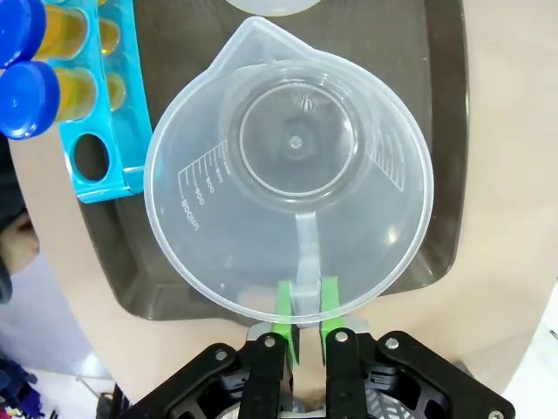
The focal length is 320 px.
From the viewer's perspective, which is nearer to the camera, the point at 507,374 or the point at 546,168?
the point at 546,168

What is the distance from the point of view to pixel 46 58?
0.112 meters

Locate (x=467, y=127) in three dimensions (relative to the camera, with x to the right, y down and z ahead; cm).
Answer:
(13.2, -6.1, 19.2)

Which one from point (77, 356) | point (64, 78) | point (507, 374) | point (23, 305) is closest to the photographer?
point (64, 78)

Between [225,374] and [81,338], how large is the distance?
6.254 feet

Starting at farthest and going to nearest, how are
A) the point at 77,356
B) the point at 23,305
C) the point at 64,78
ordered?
the point at 77,356
the point at 23,305
the point at 64,78

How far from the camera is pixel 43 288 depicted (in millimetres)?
1333

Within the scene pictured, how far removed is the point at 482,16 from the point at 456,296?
0.274 meters

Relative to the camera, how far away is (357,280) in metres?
0.119

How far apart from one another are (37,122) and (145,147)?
0.096 metres

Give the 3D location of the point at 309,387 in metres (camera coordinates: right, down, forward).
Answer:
(0.033, 0.205, 0.338)

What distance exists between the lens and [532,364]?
42.71 inches

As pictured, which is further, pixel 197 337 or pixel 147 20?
pixel 197 337

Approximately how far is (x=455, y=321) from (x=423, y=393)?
28.7 cm

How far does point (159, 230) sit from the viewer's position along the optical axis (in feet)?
0.353

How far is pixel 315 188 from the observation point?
21.2 cm

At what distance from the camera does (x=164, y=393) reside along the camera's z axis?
0.266 feet

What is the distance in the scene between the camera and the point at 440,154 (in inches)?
8.69

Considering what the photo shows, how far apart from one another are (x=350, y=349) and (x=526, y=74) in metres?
0.283

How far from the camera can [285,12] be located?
0.180 metres

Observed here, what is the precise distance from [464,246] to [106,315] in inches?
14.31

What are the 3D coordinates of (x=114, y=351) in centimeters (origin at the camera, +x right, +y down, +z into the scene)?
(-19.0, 15.5, 30.1)

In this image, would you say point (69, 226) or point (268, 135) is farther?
point (69, 226)
